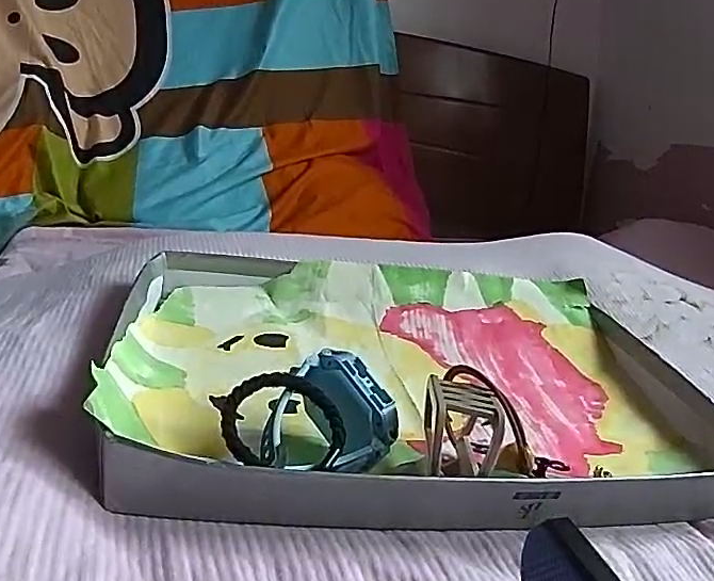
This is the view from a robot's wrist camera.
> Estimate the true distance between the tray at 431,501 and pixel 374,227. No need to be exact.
4 feet
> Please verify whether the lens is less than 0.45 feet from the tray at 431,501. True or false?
False
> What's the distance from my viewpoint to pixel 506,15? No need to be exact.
6 feet
